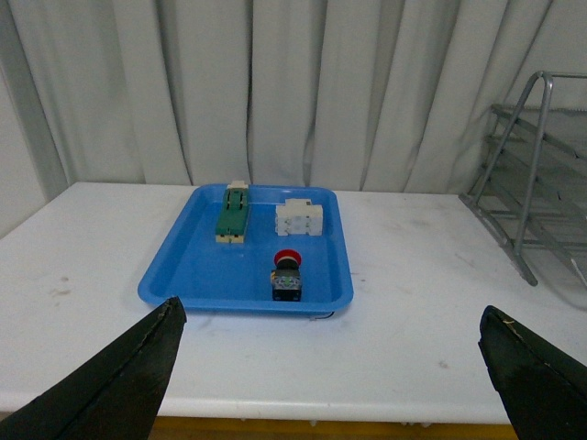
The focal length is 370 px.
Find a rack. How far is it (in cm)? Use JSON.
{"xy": [528, 196], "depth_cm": 51.8}
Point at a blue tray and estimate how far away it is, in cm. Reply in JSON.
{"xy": [213, 275], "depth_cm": 51.0}
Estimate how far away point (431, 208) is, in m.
0.705
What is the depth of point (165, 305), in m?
0.091
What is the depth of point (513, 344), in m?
0.085
